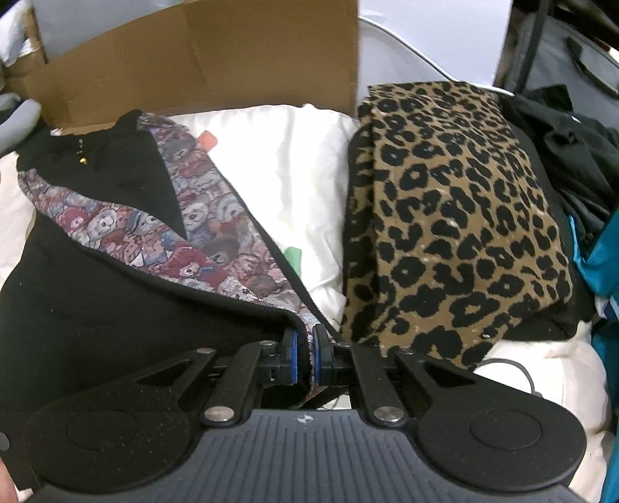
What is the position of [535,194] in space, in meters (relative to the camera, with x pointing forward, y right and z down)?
(0.213, 0.224, -0.068)

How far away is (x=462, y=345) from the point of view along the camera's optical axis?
6.30 inches

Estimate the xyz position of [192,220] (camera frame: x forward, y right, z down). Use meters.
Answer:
(0.264, -0.114, -0.041)

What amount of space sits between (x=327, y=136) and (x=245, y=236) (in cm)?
17.1

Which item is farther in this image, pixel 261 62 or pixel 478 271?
pixel 261 62

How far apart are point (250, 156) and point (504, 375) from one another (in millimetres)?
339

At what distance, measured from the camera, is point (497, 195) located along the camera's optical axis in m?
0.196

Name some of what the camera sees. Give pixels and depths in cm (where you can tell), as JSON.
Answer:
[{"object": "folded leopard-print cloth", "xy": [457, 217], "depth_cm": 18.8}, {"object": "cardboard box", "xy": [217, 62], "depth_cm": 34.5}, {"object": "black garment", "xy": [97, 310]}]

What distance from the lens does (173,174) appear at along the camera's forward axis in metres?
0.302

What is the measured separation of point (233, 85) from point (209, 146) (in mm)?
129

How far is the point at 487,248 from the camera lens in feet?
0.608

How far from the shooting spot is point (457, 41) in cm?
26.0

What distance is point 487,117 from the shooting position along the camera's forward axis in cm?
26.3

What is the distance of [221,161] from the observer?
0.325 metres

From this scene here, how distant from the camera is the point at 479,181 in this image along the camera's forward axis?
0.655 ft

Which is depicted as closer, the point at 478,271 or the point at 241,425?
the point at 241,425

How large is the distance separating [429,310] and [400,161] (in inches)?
4.54
